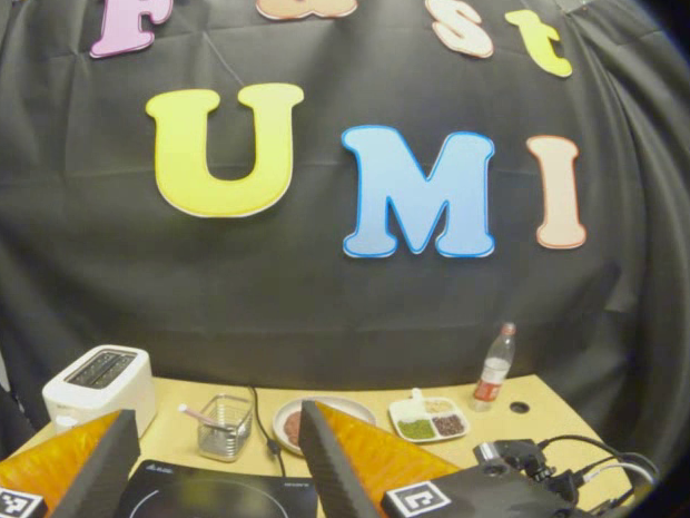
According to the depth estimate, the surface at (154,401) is 61 centimetres from the camera.
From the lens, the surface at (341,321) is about 80 centimetres away.
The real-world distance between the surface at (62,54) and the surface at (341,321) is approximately 106 centimetres.
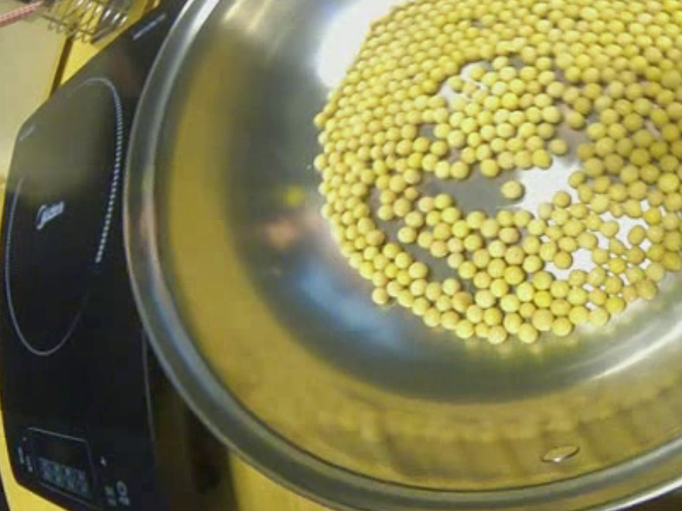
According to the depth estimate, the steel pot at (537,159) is 17 centimetres from the camera.
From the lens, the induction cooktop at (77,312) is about 30 centimetres away.
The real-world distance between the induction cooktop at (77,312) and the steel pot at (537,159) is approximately 27 centimetres.
